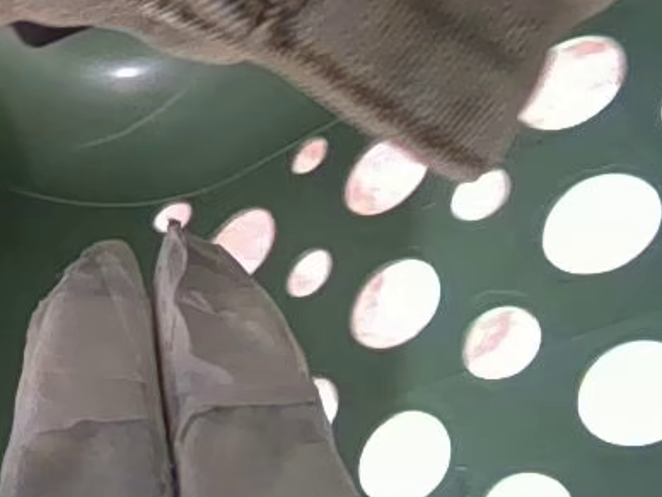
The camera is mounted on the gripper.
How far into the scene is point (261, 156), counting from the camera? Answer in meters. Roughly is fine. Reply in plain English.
Relative to the camera, point (261, 156) sits at a depth of 0.25m.
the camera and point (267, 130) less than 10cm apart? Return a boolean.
false
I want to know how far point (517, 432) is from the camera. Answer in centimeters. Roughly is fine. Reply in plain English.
The distance from the camera to point (517, 432) is 18cm.
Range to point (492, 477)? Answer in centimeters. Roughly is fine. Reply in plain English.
The camera sees point (492, 477) at a depth of 18cm.
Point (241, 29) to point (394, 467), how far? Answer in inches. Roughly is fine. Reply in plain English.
Going straight from point (241, 29) to point (394, 467) covers 4in.
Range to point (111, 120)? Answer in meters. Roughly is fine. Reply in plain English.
The camera sees point (111, 120) at a depth of 0.25m.
